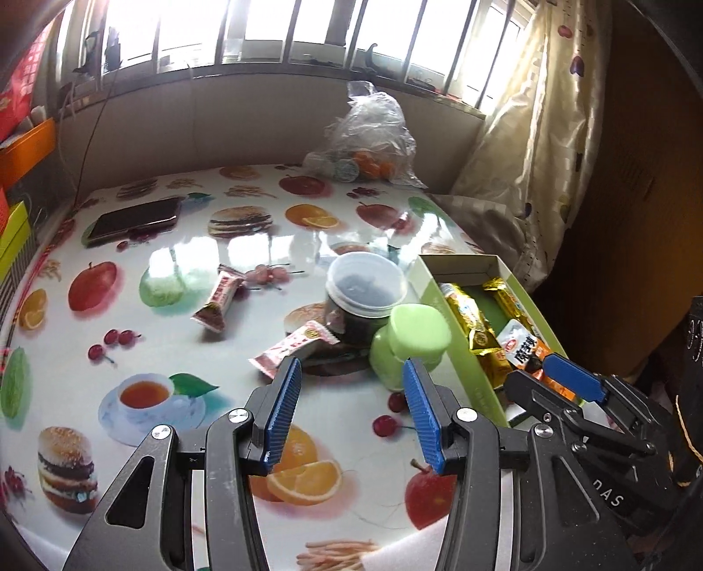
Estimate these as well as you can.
**Question:** Find the depth of the spot at pixel column 455, row 430. In m, please. Tell me briefly.
**Answer:** Close to 0.07 m.

**Question:** Where along the depth axis is the point at column 185, row 280, counting from the camera in m? Tell me briefly.
**Answer:** Close to 0.26 m.

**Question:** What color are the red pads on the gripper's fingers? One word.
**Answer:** Blue

**Question:** Relative to the camera, is the green lidded container at column 410, row 347 farther off than the dark phone at column 133, row 218? (Y/N)
**Answer:** N

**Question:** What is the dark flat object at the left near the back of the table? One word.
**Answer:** Phone

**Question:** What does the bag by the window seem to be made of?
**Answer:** It seems to be made of clear plastic.

**Question:** The pink-and-white snack packet at column 296, row 347 vs the spot at pixel column 447, row 296: is the first one nearer the camera? (Y/N)
**Answer:** Y

